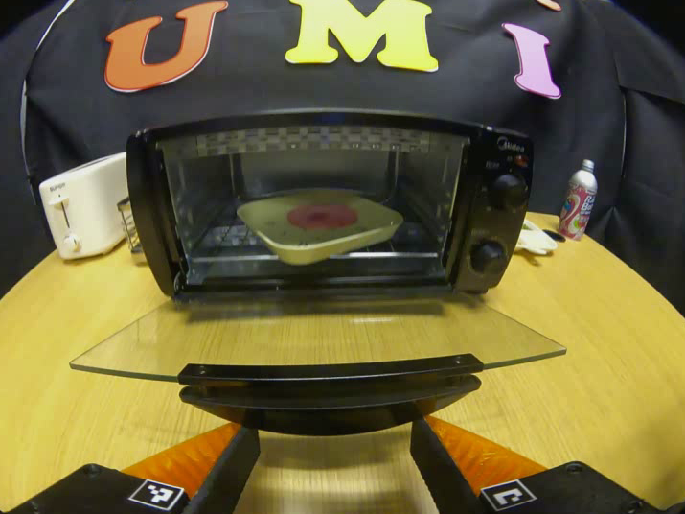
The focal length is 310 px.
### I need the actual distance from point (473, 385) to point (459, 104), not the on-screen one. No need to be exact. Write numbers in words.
Sixty-eight centimetres

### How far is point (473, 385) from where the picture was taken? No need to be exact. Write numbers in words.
Ten centimetres

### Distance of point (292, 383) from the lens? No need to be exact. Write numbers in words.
Ten centimetres

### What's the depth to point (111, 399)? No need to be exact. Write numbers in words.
Sixteen centimetres

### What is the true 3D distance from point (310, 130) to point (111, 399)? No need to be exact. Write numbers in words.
Twenty-seven centimetres

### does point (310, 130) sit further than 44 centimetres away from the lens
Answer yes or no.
No

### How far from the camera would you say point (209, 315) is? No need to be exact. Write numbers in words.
Twenty-six centimetres

